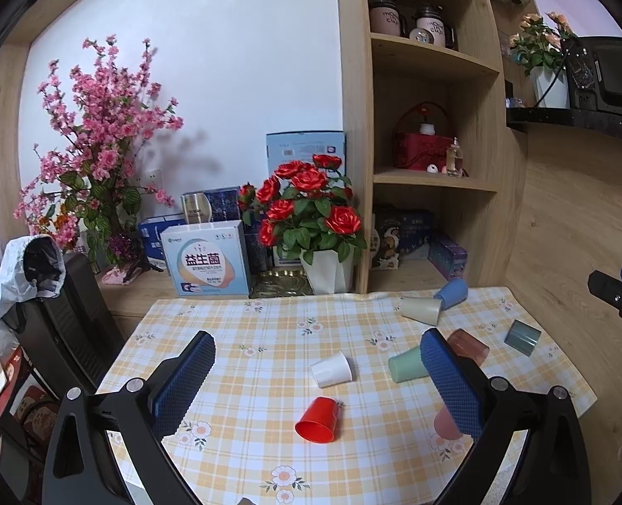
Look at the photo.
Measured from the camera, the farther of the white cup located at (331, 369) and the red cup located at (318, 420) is the white cup.
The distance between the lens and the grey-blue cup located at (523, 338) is 43.7 cm.
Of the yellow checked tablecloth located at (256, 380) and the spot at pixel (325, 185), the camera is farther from the spot at pixel (325, 185).
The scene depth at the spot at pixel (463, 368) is 7.5 cm.
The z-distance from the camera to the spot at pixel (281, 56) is 74.5 cm.
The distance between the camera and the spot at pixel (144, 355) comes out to 50.5 cm.
